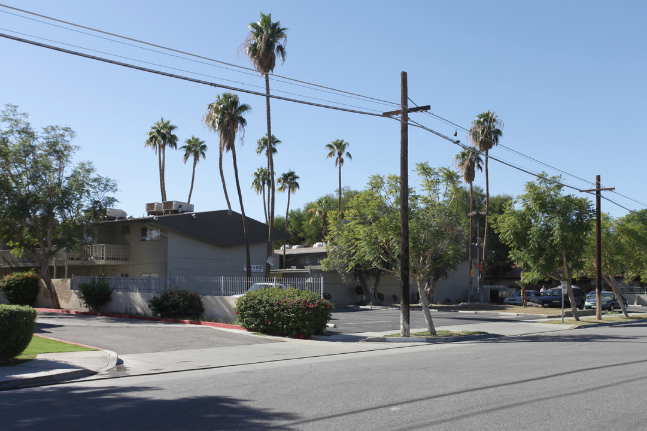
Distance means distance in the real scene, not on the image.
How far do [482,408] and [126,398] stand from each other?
5.27 meters

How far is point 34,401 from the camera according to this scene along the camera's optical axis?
852 centimetres

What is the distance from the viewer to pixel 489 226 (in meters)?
60.0

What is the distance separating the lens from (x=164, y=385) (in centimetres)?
988

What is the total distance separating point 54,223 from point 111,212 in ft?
17.8

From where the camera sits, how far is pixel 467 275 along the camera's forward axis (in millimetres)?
53375

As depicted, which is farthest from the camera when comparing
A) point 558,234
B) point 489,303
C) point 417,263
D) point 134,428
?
point 489,303

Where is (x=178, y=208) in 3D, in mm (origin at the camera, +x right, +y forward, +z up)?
(-9337, 36406, 482)

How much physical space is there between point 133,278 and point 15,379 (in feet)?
58.2

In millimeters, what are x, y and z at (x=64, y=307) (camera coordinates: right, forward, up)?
(-14107, 30812, -5045)

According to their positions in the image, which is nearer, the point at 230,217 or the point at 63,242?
the point at 63,242

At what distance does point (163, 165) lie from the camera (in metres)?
50.4

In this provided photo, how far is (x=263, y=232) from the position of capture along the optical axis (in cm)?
3997

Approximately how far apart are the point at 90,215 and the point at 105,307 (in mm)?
5686

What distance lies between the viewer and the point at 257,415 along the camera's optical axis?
289 inches

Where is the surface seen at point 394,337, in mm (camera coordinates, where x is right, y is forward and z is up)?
(2407, 19250, -4172)

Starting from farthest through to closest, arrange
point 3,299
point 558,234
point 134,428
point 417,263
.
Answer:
point 3,299 > point 558,234 > point 417,263 > point 134,428

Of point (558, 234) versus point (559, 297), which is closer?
point (558, 234)

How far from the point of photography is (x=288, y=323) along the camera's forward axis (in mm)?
19266

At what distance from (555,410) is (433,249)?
12909 mm

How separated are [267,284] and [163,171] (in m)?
29.4

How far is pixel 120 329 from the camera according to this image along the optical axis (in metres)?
20.5

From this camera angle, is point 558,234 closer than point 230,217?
Yes
